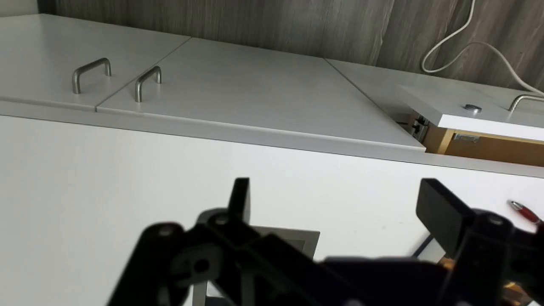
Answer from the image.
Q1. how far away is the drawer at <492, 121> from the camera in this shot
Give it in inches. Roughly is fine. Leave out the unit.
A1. 17

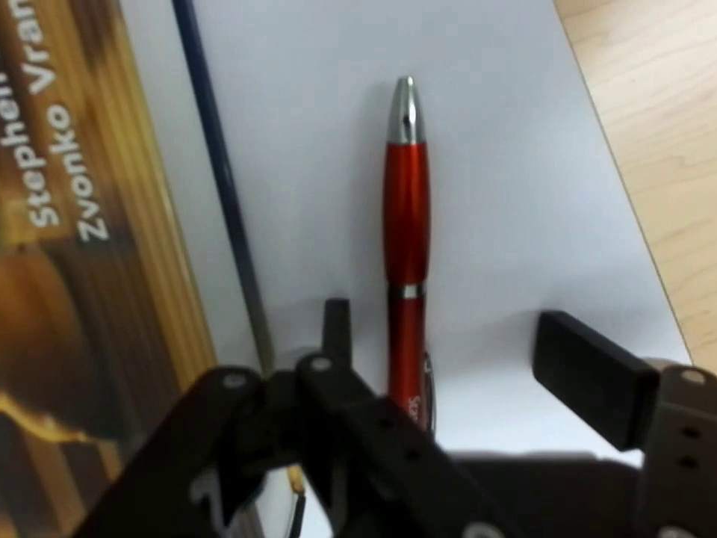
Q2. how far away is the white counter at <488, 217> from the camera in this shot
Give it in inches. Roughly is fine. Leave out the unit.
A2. 6

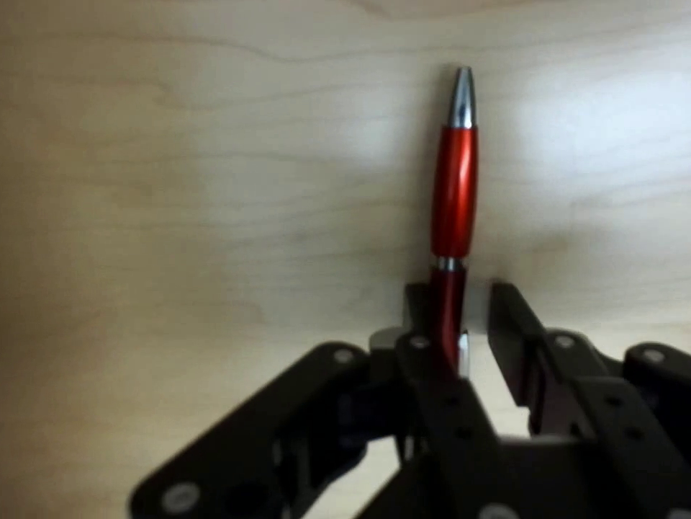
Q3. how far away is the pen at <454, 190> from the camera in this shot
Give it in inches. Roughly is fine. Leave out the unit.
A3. 6

